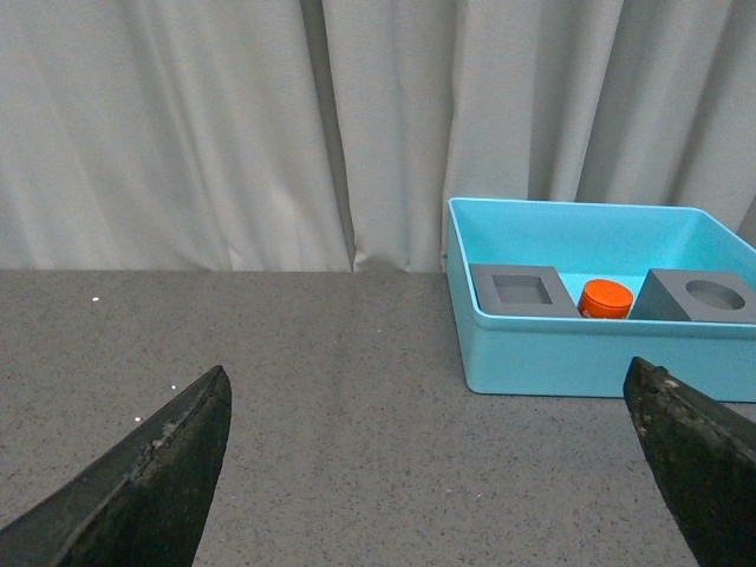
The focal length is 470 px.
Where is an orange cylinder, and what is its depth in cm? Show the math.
Position in the image: (605, 298)
Edge pixels: (581, 297), (632, 301)
Size in pixels = √((632 - 581)² + (301 - 297)²) = 51 px
Actual size ≈ 5.0 cm
Distance = focal length × actual size / size in pixels = 470 × 5.0 / 51 = 46.1 cm
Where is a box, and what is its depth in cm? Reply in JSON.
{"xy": [534, 354], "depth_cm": 41.4}
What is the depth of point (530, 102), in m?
0.51
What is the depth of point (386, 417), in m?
0.43
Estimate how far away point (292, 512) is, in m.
0.35
